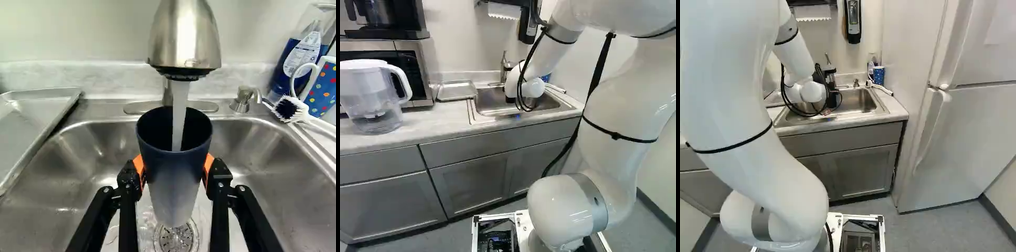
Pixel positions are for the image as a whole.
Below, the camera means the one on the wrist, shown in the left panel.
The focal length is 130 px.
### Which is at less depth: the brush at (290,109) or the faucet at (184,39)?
The faucet.

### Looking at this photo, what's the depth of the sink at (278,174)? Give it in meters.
About 0.315 m.

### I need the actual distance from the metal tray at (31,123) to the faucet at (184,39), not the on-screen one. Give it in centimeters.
About 50.2 cm.

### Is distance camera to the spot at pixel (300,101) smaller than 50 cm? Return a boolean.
True

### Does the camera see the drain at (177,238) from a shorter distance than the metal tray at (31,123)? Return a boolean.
True

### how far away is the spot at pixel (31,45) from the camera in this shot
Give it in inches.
About 12.4 in.

